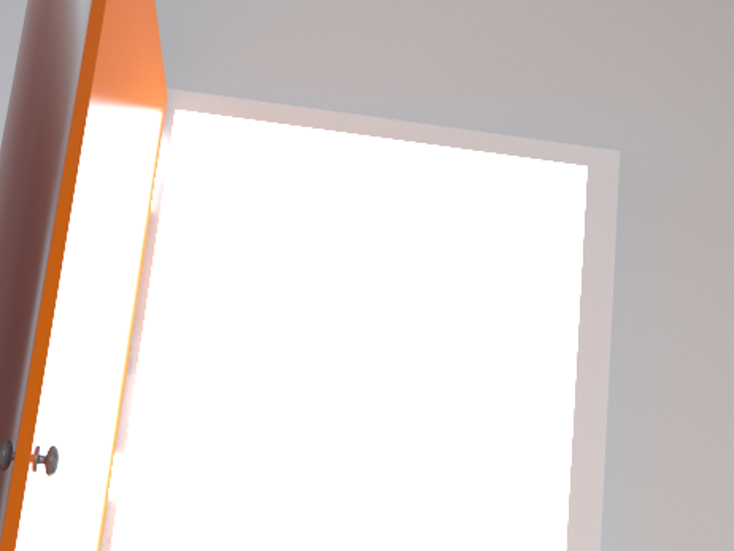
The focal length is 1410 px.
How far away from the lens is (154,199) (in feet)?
9.15

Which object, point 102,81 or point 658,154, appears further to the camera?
point 658,154

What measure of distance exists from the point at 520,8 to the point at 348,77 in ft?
1.34

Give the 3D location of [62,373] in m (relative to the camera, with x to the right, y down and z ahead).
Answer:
(-0.42, 0.14, 1.89)

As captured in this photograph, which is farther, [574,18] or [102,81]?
[574,18]

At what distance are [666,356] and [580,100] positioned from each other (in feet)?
1.85

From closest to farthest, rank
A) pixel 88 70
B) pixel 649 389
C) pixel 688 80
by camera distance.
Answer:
pixel 88 70 → pixel 649 389 → pixel 688 80

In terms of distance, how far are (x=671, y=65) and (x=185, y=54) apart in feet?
3.37

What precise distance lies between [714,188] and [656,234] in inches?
6.4

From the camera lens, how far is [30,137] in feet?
7.10

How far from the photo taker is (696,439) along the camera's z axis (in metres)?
2.86

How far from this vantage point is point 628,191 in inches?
118

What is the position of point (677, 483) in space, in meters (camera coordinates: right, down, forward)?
(0.59, 0.40, 2.83)

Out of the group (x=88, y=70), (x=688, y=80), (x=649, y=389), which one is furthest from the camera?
(x=688, y=80)

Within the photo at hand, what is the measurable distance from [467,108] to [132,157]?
2.85 ft

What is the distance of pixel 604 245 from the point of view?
9.57ft

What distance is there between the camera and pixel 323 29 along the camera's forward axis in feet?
9.82

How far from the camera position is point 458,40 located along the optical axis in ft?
9.96

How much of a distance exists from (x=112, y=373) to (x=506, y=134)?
1028 millimetres

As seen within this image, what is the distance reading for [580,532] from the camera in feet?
8.98

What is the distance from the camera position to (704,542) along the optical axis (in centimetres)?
280

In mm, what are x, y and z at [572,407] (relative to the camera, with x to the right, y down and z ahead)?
(394, 256, 2813)

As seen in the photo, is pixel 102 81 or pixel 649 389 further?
pixel 649 389
